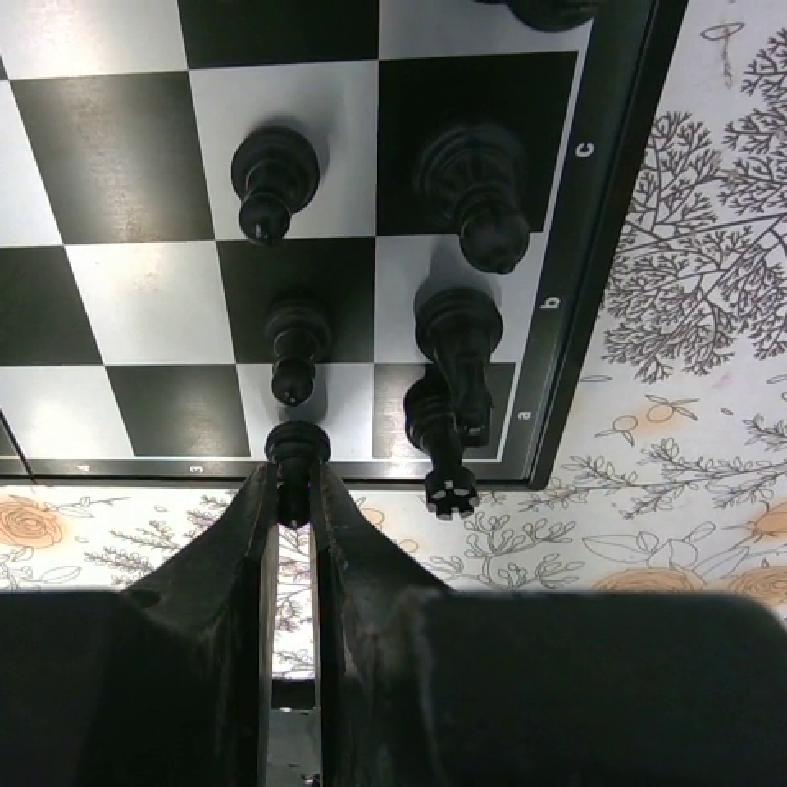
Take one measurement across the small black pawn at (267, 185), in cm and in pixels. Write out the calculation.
Actual span ≈ 1.5 cm
Edges: (233, 185), (317, 185)
Span in pixels = 317 - 233 = 84 px
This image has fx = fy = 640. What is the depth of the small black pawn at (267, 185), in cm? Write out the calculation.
Distance from the camera = focal length · actual span / span in pixels = 640 · 1.5 / 84 = 11.4 cm
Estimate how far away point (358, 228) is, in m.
0.124
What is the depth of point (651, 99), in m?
0.106
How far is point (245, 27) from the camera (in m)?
0.102
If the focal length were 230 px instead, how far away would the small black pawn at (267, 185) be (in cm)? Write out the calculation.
Distance from the camera = focal length · actual span / span in pixels = 230 · 1.5 / 84 = 4.1 cm
